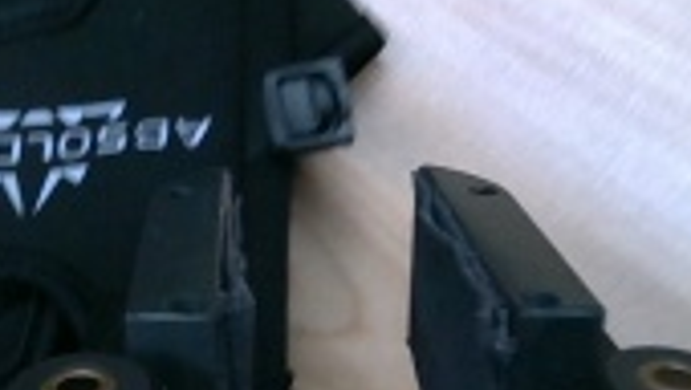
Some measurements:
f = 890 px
(1) Compared with the spot at <680, 188>, is the spot at <144, 274> closer to the camera? Return a boolean.
Solution: true
(2) Let me check the distance from the spot at <575, 46> to the spot at <680, 188>.
Solution: 1.2 inches
(3) What's the z-distance of the spot at <221, 339> from the camera?
Solution: 2.7 inches
(4) Is the separation between the spot at <254, 71> and the camera under 2.3 inches? Return a boolean.
Solution: false
(5) Please estimate how far the spot at <144, 274> lies from the spot at <254, 71>.
Solution: 2.1 inches
(6) Looking at this photo, would you say the spot at <209, 371> is nearer to the camera than the spot at <575, 46>? Return a boolean.
Solution: true
(7) Estimate how far from the lens the spot at <75, 241> is.
Solution: 4.0 inches
